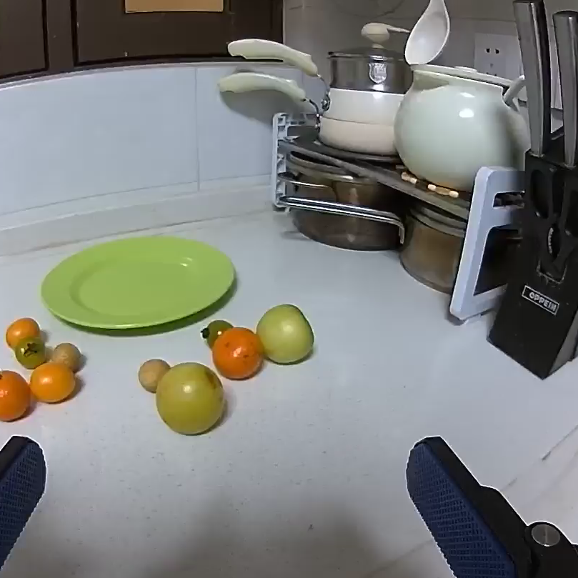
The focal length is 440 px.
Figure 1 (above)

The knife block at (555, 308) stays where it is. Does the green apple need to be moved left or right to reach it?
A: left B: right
B
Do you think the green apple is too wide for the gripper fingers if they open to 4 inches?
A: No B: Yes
A
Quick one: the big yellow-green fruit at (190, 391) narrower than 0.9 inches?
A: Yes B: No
B
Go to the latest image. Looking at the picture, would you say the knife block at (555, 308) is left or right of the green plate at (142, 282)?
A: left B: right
B
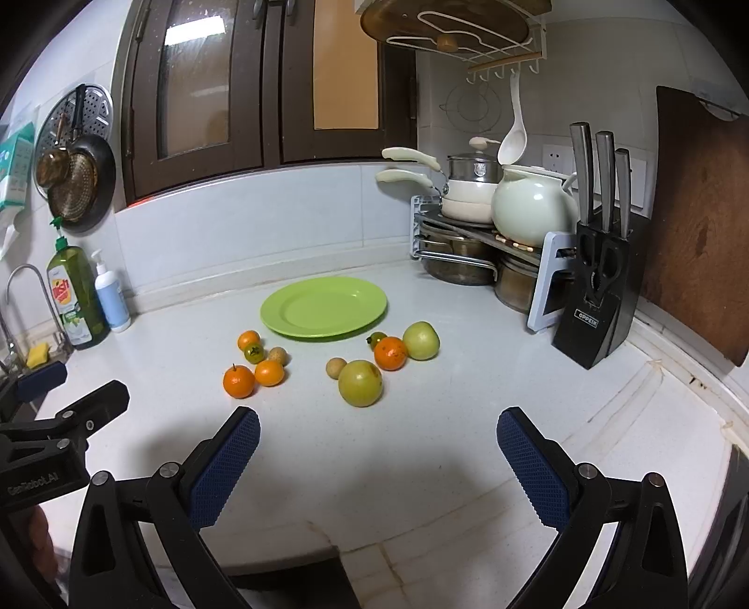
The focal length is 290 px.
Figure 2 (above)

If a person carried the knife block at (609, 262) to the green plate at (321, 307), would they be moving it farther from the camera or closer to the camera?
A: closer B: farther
B
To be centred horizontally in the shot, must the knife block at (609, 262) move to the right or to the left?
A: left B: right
A
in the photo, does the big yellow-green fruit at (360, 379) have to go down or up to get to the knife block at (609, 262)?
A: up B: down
A
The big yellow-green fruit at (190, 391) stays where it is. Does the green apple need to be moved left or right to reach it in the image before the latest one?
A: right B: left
B
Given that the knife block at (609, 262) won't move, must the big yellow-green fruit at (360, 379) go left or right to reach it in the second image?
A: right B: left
A
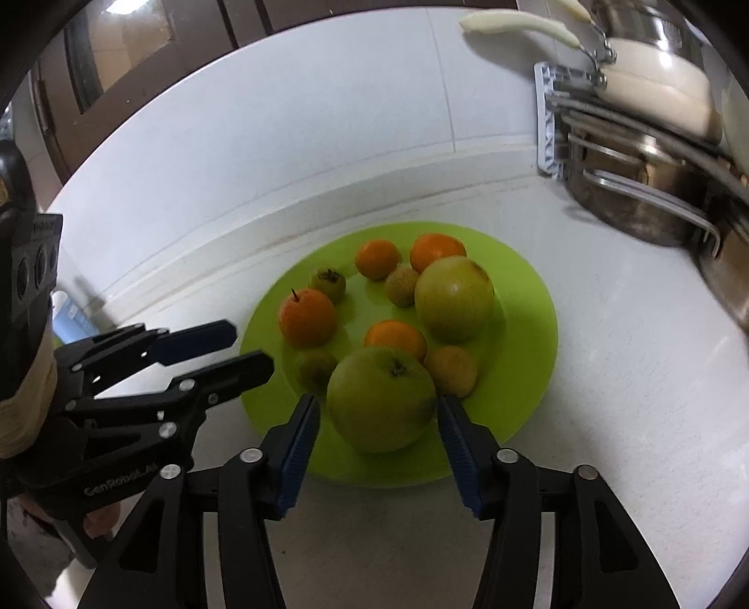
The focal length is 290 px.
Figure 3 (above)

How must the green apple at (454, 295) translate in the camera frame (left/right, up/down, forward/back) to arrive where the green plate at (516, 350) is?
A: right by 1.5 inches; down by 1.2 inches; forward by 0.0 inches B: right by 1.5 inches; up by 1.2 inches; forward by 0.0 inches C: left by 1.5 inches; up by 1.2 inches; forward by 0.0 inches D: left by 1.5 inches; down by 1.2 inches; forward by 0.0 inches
A
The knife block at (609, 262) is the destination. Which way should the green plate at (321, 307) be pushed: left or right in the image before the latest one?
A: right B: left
A
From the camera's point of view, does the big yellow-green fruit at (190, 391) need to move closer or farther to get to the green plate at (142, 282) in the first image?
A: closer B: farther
B
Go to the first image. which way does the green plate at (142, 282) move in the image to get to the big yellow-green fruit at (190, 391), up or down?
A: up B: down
B
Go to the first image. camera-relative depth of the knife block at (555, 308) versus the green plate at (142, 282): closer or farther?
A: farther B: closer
B
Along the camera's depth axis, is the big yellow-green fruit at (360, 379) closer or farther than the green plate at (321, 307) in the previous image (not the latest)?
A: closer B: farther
A
